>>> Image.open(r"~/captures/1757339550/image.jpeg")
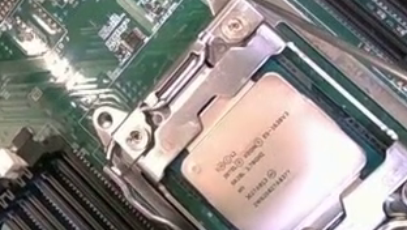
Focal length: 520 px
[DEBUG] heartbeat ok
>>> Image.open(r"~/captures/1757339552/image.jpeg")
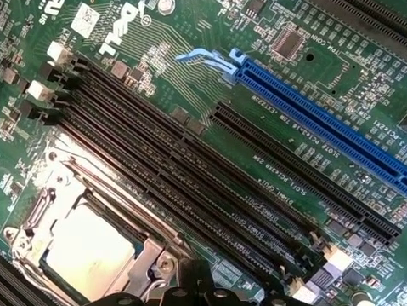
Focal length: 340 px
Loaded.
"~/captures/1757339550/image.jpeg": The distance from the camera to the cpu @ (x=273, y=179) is 150 mm.
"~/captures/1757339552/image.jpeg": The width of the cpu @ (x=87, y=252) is 40 mm.
